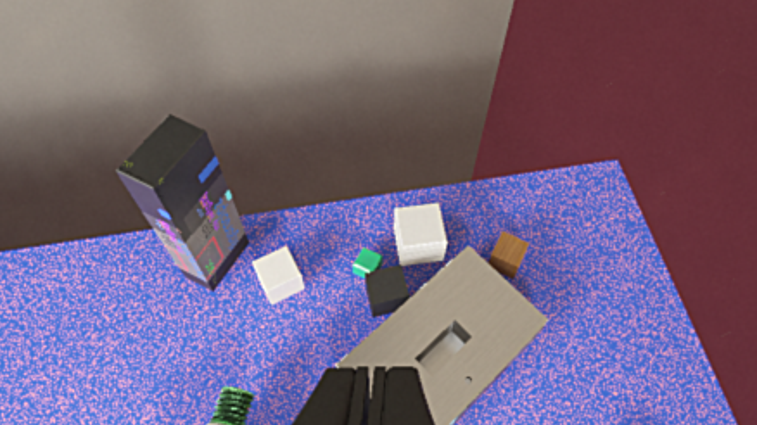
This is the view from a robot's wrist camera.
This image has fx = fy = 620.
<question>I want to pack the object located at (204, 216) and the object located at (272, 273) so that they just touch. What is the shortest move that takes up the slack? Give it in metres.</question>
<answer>0.024 metres</answer>
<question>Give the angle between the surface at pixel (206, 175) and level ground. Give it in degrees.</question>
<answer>90 degrees</answer>
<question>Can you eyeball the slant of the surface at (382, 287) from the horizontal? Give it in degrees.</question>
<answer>0 degrees</answer>
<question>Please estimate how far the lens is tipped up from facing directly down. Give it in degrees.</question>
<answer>29 degrees</answer>
